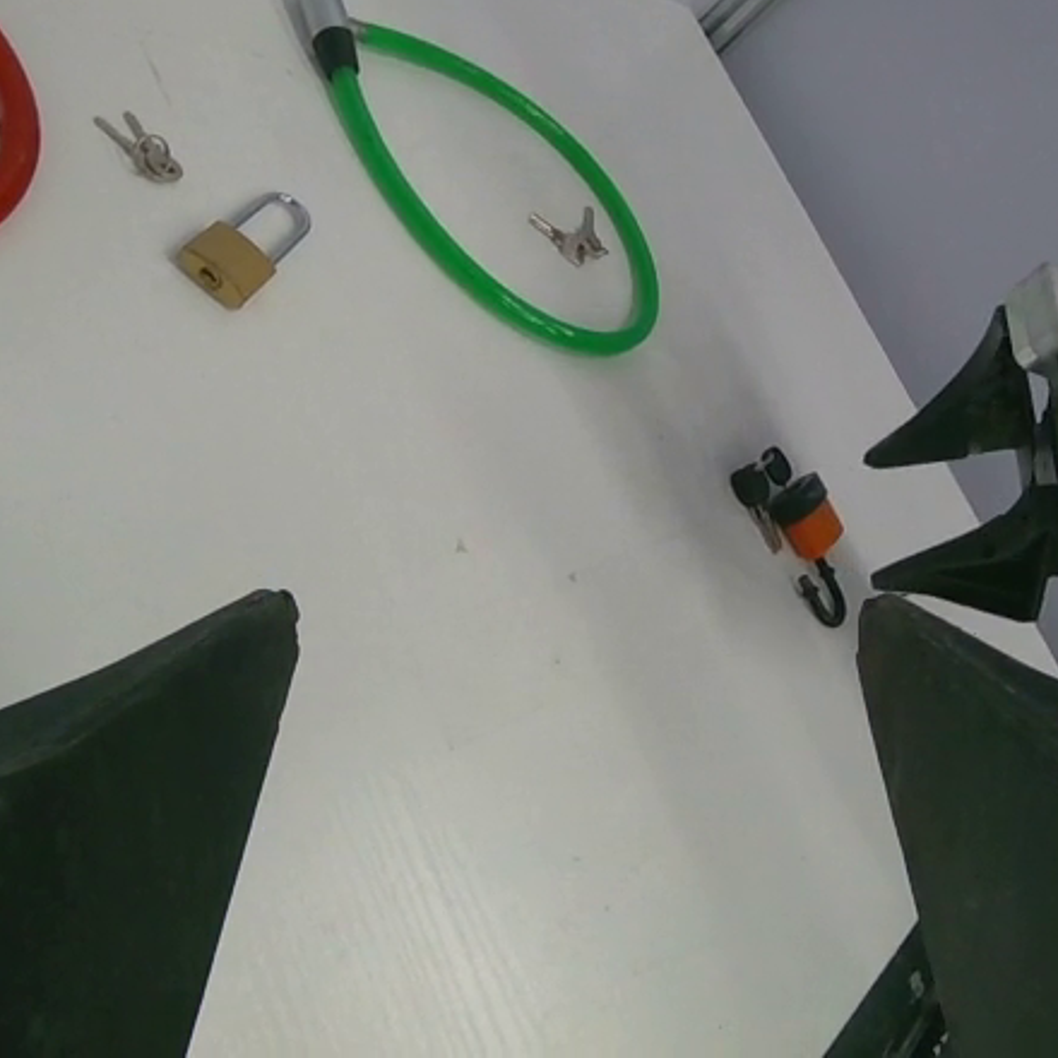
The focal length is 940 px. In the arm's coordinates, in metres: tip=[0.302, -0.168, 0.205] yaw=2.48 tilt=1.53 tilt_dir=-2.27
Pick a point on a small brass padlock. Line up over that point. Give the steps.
Small brass padlock: at (222, 263)
Spot straight below the gripper: (147, 863)
Error right in the picture ≈ -0.037 m (measured in the arm's xy plane; from this camera angle, the point appears right of the landing spot)
Error up in the picture ≈ 0.218 m
Picture right, in the arm's axes = (cos(yaw), sin(yaw)) = (cos(2.48), sin(2.48)) = (-0.789, 0.614)
Picture up, in the arm's axes = (-sin(yaw), cos(yaw)) = (-0.614, -0.789)
Move = error right · picture right + error up · picture up = -0.037 · (-0.789, 0.614) + 0.218 · (-0.614, -0.789) = (-0.105, -0.195) m
New position = tip + move = (0.302, -0.168) + (-0.105, -0.195) = (0.197, -0.363) m
Distance to move = √((-0.105)² + (-0.195)²) = 0.221 m
Already lined up (within 0.02 m)? 0.221 ≥ 0.02, so no
